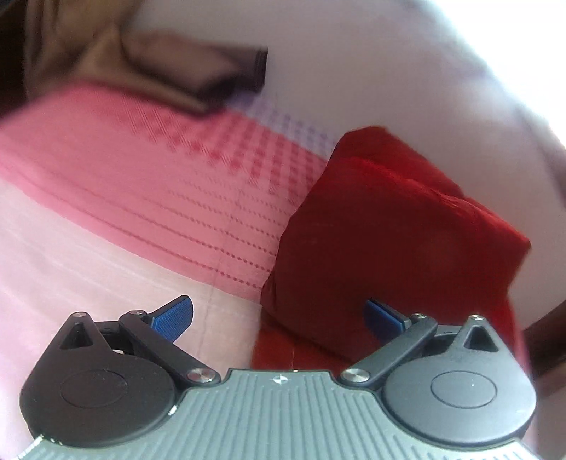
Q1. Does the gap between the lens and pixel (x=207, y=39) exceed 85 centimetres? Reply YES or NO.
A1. NO

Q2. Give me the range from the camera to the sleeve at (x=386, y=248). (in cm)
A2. 15.1 centimetres

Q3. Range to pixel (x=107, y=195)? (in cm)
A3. 18.4 centimetres

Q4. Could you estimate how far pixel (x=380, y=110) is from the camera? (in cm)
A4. 42.4 centimetres

